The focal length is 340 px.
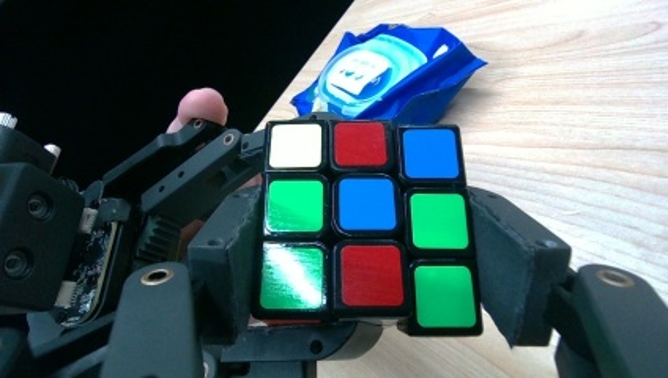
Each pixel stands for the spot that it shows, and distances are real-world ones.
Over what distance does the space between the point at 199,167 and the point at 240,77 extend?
105.2cm

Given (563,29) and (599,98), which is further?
(563,29)

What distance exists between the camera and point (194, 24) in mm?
978

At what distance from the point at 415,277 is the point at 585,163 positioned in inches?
6.70

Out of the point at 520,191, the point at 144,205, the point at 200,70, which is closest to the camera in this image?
the point at 144,205

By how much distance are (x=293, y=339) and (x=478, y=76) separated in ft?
0.87

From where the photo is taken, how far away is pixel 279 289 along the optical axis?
0.08 meters

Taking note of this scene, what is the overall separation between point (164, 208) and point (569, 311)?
0.443 ft

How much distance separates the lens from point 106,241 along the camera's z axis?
0.407 feet

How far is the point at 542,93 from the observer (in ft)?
0.79

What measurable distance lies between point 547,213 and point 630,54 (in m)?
0.12

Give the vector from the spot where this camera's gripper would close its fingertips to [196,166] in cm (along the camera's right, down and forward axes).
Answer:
(-6.4, -1.6, 2.4)

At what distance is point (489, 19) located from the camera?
322 mm

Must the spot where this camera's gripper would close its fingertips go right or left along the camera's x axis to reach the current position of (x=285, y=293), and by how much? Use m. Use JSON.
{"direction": "left", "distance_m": 0.020}

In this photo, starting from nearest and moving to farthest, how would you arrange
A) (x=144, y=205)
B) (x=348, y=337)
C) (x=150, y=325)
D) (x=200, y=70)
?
(x=150, y=325) < (x=348, y=337) < (x=144, y=205) < (x=200, y=70)

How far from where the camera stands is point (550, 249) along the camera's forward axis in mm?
67

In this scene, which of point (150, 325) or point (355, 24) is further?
point (355, 24)

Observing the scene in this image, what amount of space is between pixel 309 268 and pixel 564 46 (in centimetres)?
27.2

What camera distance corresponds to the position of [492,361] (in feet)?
0.56

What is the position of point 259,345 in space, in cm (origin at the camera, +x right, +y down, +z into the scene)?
(-2.6, 5.6, 12.1)

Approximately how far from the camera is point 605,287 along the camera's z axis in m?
0.06

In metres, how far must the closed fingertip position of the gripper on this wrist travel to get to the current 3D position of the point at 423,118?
0.18

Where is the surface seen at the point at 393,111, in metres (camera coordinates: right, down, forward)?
(0.046, -0.059, 0.261)

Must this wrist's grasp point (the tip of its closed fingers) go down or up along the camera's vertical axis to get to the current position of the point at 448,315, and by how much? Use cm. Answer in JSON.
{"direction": "down", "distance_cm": 2.4}

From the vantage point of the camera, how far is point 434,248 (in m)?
0.09

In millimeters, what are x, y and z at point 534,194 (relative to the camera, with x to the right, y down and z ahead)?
(121, 3, 204)

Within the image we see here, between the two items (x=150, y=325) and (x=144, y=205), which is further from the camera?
(x=144, y=205)
